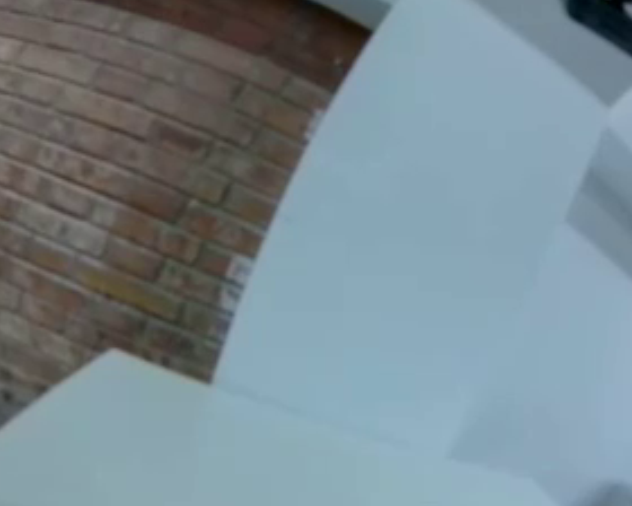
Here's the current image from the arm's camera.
distance between the surface at x=522, y=450 and the surface at x=513, y=312 - 532mm.
the surface at x=554, y=360 distance to camera - 687mm.
the surface at x=567, y=199 depth value - 488mm.
deeper of the surface at x=217, y=197 and the surface at x=513, y=312 - The surface at x=217, y=197.
the surface at x=542, y=459 distance from viewpoint - 700mm.
which farther the surface at x=463, y=278 or the surface at x=522, y=450 - The surface at x=522, y=450.
the surface at x=554, y=360 distance from the surface at x=217, y=197 - 853mm.
